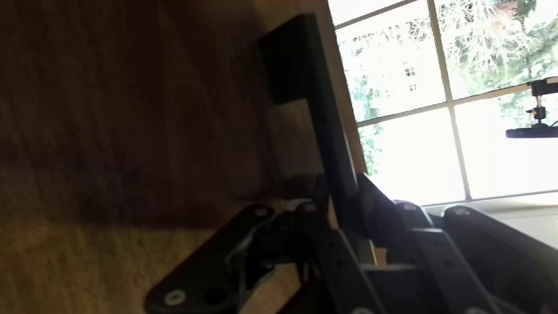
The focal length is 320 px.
Question: what is distance of the spot at pixel x=26, y=293 to the camera
(Unit: inches)
Answer: about 3.3 in

Question: Please determine whether the spot at pixel x=332, y=237 is closer to the camera than the spot at pixel x=260, y=181.
Answer: yes

Question: Depth of the spot at pixel x=346, y=196 from the viewer? (Unit: inches)
Answer: about 5.7 in

